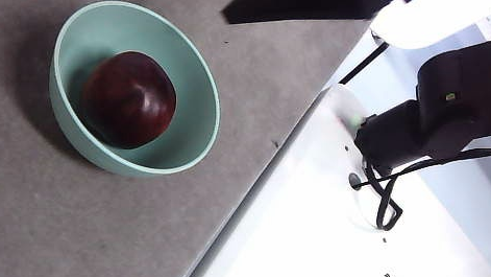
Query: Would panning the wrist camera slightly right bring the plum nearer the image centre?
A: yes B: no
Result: B
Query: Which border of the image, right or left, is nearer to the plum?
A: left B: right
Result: A
